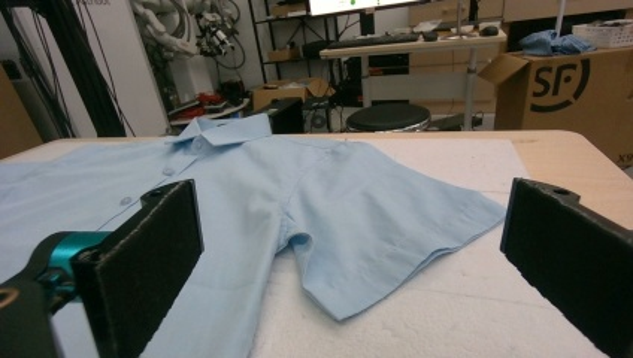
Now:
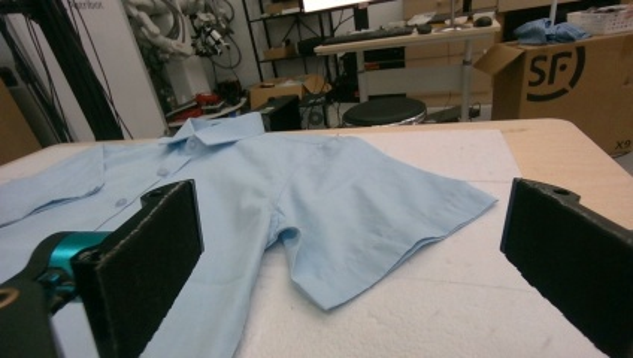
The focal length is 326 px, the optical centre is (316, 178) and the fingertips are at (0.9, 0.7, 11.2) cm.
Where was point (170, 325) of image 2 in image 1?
[176, 330]
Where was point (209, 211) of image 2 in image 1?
[216, 213]
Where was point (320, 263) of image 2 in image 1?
[331, 271]
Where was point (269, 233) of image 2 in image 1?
[279, 238]
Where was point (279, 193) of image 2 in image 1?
[289, 197]
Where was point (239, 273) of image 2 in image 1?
[249, 279]
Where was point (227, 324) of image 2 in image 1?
[237, 332]
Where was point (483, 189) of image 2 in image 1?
[496, 200]
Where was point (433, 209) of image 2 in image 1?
[446, 219]
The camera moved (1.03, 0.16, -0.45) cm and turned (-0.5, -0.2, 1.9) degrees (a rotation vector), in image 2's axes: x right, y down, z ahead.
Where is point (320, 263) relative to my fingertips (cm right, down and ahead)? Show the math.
In image 1: (331, 271)
Lens distortion: small
Without the rotation = (331, 271) rotated by (0.5, 0.2, -1.9) degrees = (335, 267)
Disparity in x = 335 − 320 = 15 px
Pixels from centre = 335 − 316 = 19 px
Depth = (focal length × move right − pixels from centre × move ahead) ÷ disparity = (326 × 1.03 − 19 × (-0.45)) ÷ 15 = (335.78 − (-8.55)) ÷ 15 = 344.33 ÷ 15 = 23.0 cm
Right of the camera = (x − centre x) × depth ÷ focal length = (320 − 316) × 23.0 ÷ 326 = 0.3 cm
Down from the camera = (y − centre y) × depth ÷ focal length = (263 − 178) × 23.0 ÷ 326 = 6.0 cm
From the fingertips = (right, down, depth) − fingertips = (0.3, 6.0, 23.0) − (0.9, 0.7, 11.2) = (-0.6, 5.3, 11.8) cm
Between the fingers? no
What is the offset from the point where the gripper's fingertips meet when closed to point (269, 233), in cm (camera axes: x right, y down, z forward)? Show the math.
In image 1: (279, 238)
Lens distortion: small
Without the rotation = (279, 238) rotated by (0.5, 0.2, -1.9) degrees = (282, 236)
Disparity in x = 282 − 269 = 13 px
Pixels from centre = 282 − 316 = -34 px
Depth = (focal length × move right − pixels from centre × move ahead) ÷ disparity = (326 × 1.03 − (-34) × (-0.45)) ÷ 13 = (335.78 − 15.3) ÷ 13 = 320.48 ÷ 13 = 24.7 cm
Right of the camera = (x − centre x) × depth ÷ focal length = (269 − 316) × 24.7 ÷ 326 = -3.6 cm
Down from the camera = (y − centre y) × depth ÷ focal length = (233 − 178) × 24.7 ÷ 326 = 4.2 cm
From the fingertips = (right, down, depth) − fingertips = (-3.6, 4.2, 24.7) − (0.9, 0.7, 11.2) = (-4.5, 3.5, 13.5) cm
Between the fingers? no
